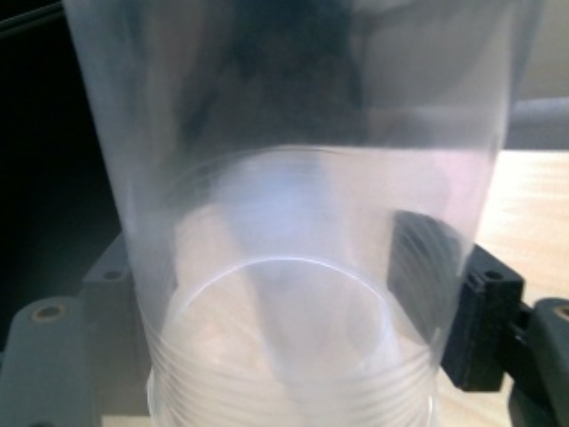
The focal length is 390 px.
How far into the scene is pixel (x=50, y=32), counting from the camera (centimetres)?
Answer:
107.0 centimetres
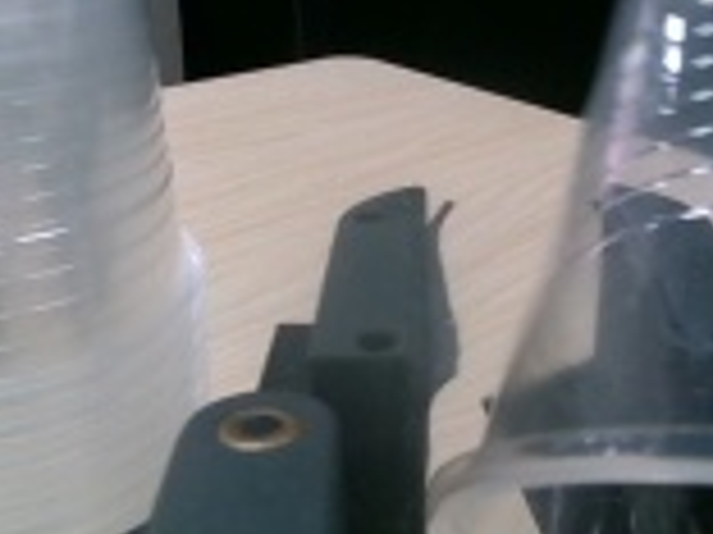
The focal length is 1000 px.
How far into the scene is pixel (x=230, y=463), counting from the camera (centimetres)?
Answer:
7.2 centimetres
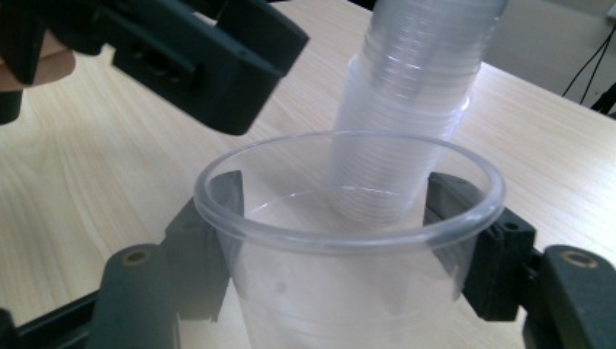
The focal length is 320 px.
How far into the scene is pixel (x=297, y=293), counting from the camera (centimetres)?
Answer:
6.8 centimetres
